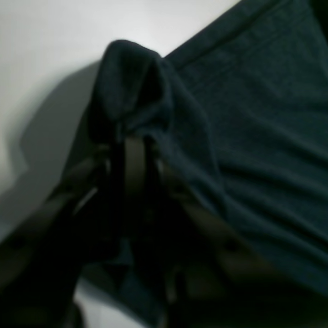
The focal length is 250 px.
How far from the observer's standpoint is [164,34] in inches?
7.20

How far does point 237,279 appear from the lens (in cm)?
5.6

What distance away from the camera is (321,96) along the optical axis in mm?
269

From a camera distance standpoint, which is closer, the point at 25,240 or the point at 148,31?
the point at 25,240

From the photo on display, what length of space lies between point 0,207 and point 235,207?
156 millimetres

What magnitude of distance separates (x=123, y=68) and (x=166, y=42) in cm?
6.3

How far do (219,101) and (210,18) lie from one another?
0.07m

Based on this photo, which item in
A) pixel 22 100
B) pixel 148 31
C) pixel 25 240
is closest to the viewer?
pixel 25 240

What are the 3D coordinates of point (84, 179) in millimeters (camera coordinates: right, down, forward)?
(-29, 6, 85)

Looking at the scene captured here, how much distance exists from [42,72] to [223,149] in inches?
5.25

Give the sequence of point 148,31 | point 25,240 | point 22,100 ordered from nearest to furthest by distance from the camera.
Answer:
point 25,240 < point 22,100 < point 148,31

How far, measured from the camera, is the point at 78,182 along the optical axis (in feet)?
0.28

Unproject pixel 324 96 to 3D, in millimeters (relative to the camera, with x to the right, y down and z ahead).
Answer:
(156, -67, 273)

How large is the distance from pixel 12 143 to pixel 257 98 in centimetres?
18.5

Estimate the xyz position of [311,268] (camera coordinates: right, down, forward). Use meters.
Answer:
(0.132, 0.095, 0.247)

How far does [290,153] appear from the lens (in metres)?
0.24

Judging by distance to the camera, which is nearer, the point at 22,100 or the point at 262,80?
the point at 22,100

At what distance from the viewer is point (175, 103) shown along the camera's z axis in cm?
16.3

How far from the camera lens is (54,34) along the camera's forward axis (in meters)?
0.14

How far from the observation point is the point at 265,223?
0.695 ft

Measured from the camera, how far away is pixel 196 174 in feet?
0.56

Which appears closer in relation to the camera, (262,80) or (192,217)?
(192,217)

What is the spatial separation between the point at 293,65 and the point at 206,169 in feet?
0.47
